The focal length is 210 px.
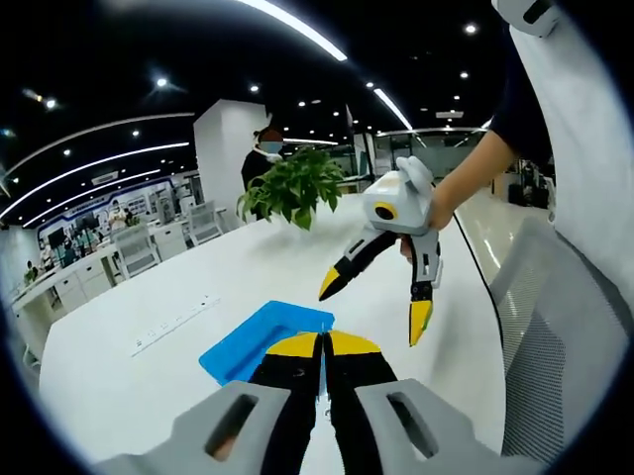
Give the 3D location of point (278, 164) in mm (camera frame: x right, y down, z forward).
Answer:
(-165, -284, 765)

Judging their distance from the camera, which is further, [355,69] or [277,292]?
[355,69]

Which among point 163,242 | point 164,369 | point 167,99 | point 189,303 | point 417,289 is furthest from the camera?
point 167,99

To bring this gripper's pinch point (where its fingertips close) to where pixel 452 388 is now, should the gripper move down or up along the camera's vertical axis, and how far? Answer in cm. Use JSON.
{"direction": "down", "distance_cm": 12.2}

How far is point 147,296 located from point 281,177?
62.4 centimetres

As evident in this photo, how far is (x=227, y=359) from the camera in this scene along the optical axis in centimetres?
24.2

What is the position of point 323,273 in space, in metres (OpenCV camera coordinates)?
(0.005, 0.089, 0.520)

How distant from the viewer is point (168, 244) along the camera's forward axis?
205.6 cm

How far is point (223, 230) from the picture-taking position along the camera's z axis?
9.538 feet

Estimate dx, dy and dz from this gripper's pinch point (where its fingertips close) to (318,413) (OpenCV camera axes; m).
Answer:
(-0.007, 0.142, 0.061)

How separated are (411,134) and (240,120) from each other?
14.750 feet

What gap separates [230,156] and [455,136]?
5.659 metres

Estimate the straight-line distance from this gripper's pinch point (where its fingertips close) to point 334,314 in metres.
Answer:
0.259

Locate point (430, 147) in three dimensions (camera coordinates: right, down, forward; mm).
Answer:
(3069, -2539, 4921)

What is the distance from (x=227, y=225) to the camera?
119.31 inches

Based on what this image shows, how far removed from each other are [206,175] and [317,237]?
3.474 meters

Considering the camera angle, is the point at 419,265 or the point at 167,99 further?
the point at 167,99

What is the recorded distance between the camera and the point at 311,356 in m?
0.084

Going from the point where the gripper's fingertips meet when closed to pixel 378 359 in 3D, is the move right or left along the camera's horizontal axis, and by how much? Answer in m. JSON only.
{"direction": "right", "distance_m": 0.021}

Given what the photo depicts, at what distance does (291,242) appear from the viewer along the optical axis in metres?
0.796

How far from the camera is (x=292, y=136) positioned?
17.068 feet

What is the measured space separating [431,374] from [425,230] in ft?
0.608

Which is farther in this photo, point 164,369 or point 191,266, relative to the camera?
point 191,266

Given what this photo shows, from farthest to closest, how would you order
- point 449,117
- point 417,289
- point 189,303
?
1. point 449,117
2. point 189,303
3. point 417,289

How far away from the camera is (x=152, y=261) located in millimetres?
1774

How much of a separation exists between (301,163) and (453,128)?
19.771 feet

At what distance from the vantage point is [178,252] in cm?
217.5
